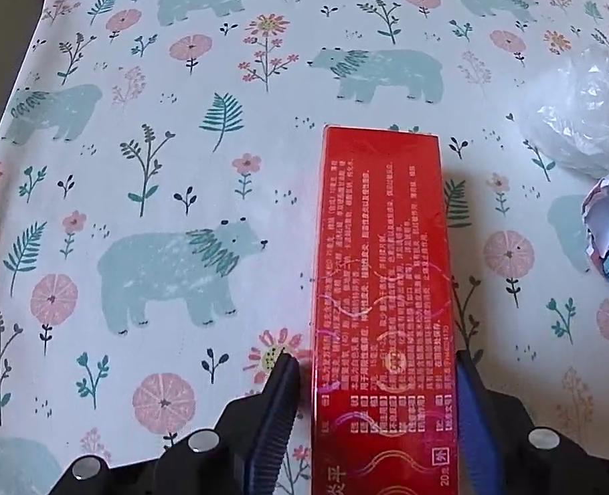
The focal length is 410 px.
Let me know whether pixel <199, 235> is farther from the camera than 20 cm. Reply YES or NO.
NO
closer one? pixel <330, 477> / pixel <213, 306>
pixel <330, 477>
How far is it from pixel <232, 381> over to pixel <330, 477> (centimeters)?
4.8 cm
